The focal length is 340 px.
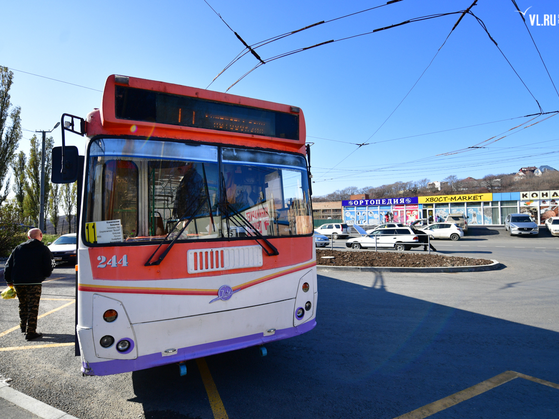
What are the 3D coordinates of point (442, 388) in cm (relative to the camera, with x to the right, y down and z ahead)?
(172, 190, 361)

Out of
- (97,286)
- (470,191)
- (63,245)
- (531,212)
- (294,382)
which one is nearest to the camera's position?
(97,286)

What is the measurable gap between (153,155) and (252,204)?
3.89ft

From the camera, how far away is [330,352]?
464 centimetres

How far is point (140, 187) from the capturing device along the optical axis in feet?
11.0

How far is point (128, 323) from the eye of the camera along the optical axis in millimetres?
3070

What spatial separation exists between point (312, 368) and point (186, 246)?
2.19 m

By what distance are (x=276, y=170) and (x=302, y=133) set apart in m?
0.68

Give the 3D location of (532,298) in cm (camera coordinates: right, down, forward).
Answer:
(569, 200, 774)

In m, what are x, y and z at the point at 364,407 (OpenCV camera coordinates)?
(0.80, 1.88, 3.23)

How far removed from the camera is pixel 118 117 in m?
3.29

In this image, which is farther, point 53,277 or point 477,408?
point 53,277

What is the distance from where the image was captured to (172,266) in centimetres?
326

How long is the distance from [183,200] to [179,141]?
64cm

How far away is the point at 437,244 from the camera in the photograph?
2394cm

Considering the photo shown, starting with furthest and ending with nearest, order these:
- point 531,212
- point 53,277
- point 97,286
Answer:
1. point 531,212
2. point 53,277
3. point 97,286

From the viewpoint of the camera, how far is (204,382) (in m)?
3.78

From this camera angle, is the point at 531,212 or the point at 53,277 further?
the point at 531,212

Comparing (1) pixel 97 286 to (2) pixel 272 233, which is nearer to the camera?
(1) pixel 97 286

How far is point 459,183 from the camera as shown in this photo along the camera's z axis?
70059 millimetres

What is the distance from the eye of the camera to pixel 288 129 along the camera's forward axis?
4352 millimetres

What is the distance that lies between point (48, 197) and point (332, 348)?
38.7m

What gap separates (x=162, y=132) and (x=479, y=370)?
4533mm
